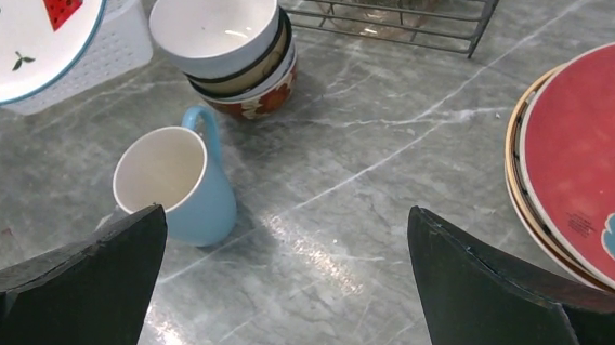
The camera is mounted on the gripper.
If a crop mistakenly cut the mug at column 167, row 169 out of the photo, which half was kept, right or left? Right
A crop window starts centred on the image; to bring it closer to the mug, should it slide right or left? Left
